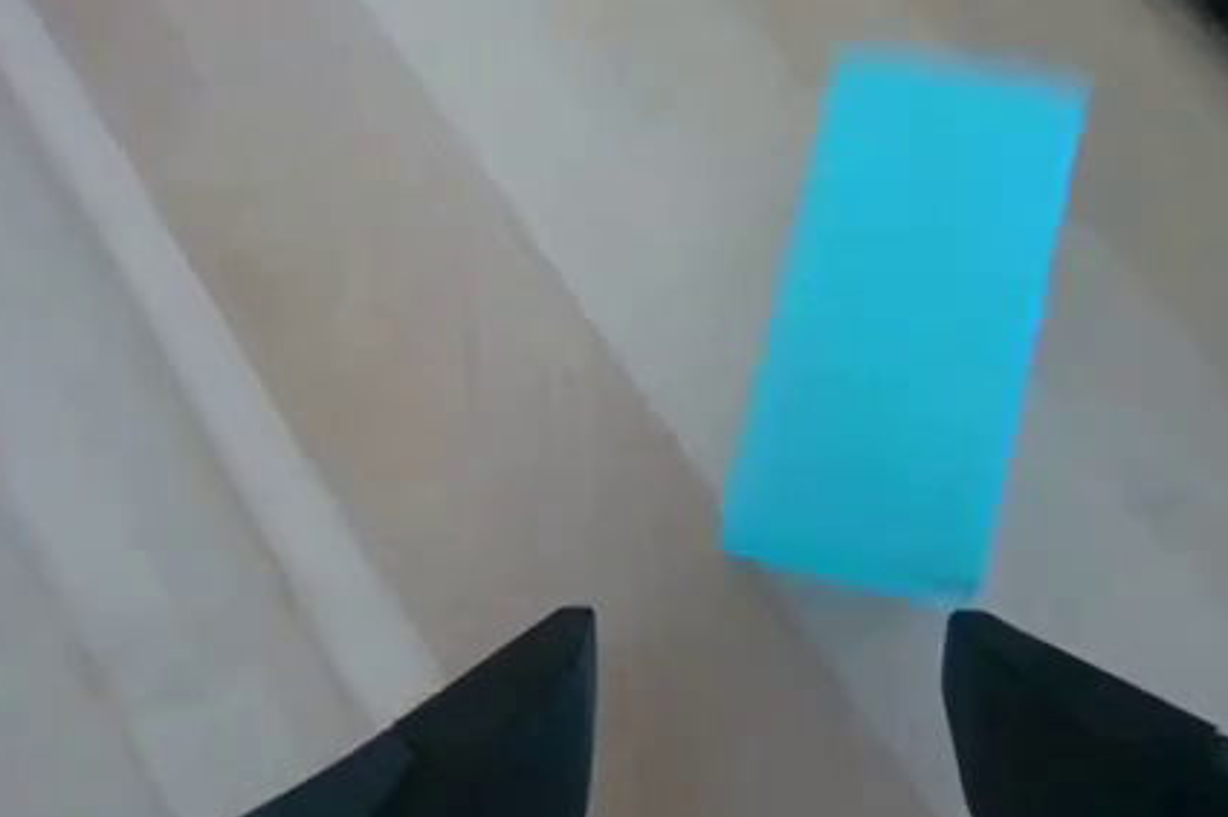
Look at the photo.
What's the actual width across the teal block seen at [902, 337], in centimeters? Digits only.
3.0
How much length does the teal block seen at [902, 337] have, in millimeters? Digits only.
63
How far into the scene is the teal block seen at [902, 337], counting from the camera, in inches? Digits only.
4.2
